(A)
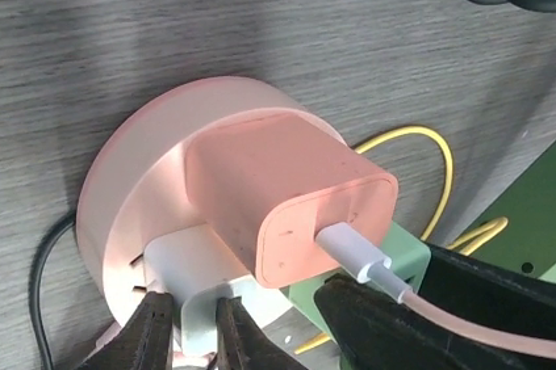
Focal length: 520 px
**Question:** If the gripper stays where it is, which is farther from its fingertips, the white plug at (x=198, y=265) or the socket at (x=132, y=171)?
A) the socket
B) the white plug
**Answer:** A

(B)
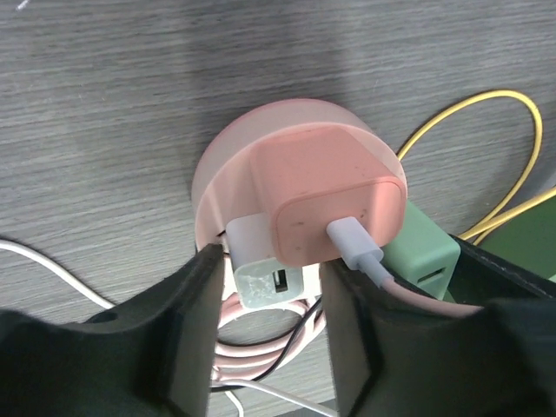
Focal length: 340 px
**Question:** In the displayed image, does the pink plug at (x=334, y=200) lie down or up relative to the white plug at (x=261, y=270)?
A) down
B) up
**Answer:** B

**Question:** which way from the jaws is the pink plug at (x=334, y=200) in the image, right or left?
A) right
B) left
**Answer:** A

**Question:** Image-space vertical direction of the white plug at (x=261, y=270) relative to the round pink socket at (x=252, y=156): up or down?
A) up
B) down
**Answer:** B

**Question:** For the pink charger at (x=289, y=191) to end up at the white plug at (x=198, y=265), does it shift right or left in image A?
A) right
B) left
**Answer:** B

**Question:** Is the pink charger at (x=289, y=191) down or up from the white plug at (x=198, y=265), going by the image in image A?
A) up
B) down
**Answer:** A

